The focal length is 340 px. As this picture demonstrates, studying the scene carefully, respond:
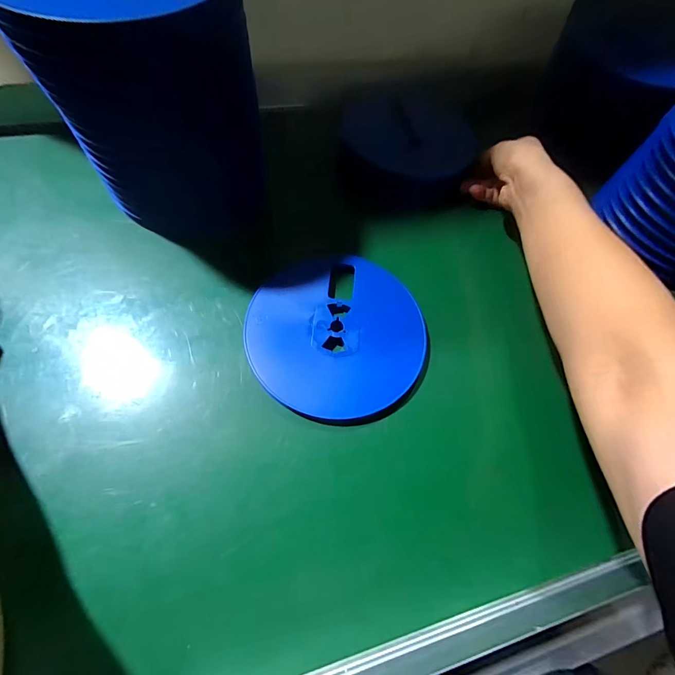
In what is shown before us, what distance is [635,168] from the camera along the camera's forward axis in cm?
38.1

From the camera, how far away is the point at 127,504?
0.853 ft

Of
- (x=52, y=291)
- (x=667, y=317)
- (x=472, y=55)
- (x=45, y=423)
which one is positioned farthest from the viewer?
(x=472, y=55)

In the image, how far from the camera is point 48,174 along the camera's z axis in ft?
1.253

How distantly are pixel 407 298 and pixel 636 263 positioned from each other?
181 millimetres

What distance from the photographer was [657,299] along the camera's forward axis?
23.7cm

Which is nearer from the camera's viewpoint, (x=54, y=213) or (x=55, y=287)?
(x=55, y=287)

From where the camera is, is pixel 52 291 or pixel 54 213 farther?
pixel 54 213

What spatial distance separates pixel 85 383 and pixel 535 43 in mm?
779

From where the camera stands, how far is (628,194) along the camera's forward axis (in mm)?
387

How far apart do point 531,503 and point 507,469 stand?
38 millimetres

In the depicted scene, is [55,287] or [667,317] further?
[55,287]

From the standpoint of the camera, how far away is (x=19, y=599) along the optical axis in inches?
9.00

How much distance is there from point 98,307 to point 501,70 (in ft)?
2.269

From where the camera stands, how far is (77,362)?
12.10 inches

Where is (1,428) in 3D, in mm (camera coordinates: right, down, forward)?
(-275, 75, 276)

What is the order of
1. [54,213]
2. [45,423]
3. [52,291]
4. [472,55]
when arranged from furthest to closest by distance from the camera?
[472,55] > [54,213] > [52,291] > [45,423]

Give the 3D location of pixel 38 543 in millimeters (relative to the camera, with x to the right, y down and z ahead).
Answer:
(-216, 149, 243)

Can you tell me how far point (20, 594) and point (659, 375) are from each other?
446mm

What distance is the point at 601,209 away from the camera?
426mm

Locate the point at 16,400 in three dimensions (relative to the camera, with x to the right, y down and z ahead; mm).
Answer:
(-271, 53, 285)

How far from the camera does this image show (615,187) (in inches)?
15.99

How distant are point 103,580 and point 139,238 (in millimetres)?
307
